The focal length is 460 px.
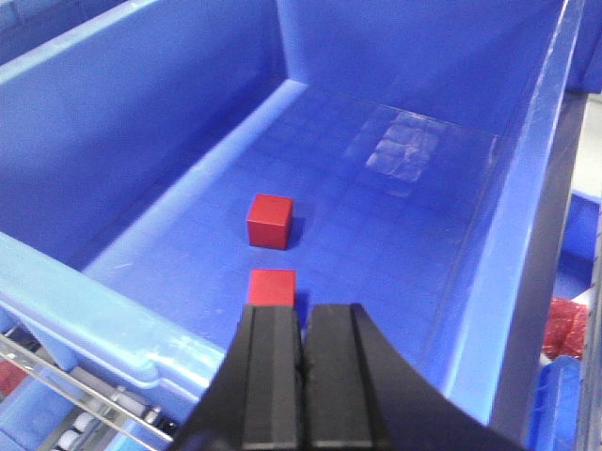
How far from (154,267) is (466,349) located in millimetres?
302

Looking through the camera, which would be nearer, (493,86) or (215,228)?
(215,228)

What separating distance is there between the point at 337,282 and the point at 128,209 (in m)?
0.219

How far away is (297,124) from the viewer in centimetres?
57.3

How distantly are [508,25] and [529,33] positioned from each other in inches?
0.86

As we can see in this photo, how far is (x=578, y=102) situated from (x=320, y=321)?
2.002 feet

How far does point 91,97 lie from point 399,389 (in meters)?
0.381

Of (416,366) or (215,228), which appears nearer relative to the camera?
(416,366)

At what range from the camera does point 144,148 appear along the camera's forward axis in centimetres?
46.3

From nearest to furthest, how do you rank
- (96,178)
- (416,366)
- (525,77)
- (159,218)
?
(416,366) → (96,178) → (159,218) → (525,77)

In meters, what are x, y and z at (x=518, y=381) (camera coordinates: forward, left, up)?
(0.322, -0.148, -0.118)

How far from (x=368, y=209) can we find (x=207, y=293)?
18.2 centimetres

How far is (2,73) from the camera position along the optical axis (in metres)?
0.320

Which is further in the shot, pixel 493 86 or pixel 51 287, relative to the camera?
pixel 493 86

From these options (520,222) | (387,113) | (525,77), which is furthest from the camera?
(387,113)

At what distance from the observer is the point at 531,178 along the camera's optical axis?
256 millimetres

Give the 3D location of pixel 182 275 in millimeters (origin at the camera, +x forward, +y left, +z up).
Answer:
(409, 106, -58)

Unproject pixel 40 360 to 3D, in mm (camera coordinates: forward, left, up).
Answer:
(312, 174, -100)

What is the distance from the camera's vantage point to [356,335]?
10.0 centimetres

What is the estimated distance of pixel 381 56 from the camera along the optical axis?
0.563 meters

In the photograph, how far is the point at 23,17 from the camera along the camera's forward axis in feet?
1.402

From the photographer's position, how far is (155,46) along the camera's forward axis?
0.432m

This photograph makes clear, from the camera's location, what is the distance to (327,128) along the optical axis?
56.9 centimetres
